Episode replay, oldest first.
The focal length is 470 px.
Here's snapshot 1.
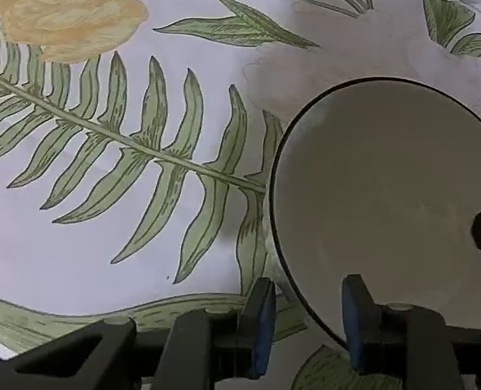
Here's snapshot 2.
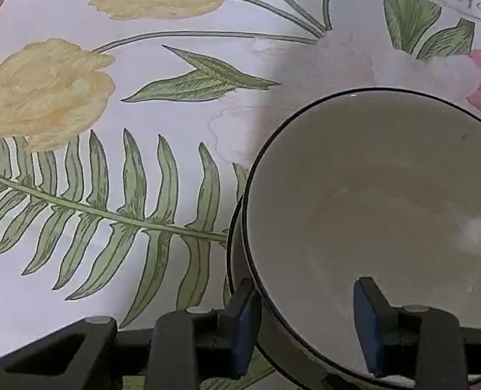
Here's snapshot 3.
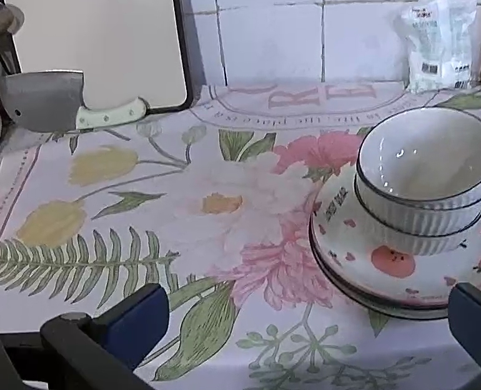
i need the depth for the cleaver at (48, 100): 66.6cm.
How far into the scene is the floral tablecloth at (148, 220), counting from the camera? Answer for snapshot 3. 52.4cm.
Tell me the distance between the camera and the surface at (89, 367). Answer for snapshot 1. 7.8cm.
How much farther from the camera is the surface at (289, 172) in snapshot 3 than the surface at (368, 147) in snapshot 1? 37.7cm.
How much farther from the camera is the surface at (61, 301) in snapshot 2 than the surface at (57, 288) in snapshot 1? 4.2cm.
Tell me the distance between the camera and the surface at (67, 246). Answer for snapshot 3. 51.1cm.
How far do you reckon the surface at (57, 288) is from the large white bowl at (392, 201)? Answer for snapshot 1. 14.3cm.
